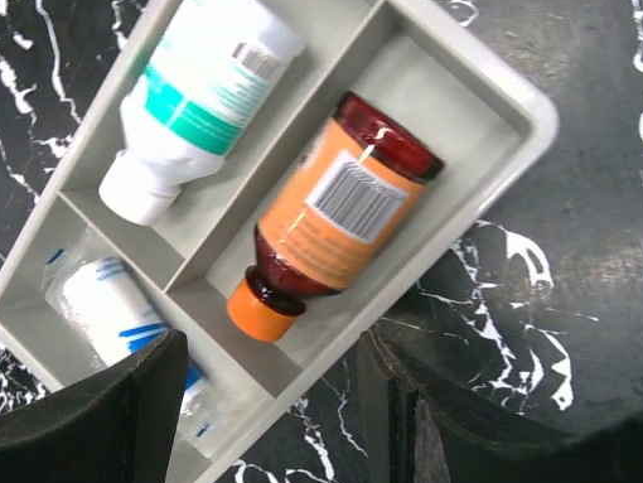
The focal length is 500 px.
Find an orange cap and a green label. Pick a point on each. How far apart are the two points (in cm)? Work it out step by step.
Orange cap: at (254, 317), depth ≈ 19.8 cm
Green label: at (178, 114), depth ≈ 17.9 cm
Gap across the image ≈ 7.9 cm
Depth gap = 19.8 - 17.9 = 1.9 cm
Distance = sqrt(gap across the image^2 + depth gap^2) = sqrt(7.9^2 + 1.9^2) = 8.1 cm
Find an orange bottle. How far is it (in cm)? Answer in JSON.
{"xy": [366, 170], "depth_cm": 16.3}
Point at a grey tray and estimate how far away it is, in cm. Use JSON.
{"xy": [382, 42], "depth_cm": 18.9}
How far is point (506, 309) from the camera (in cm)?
20.3
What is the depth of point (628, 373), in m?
0.20
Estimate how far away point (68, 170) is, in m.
0.21
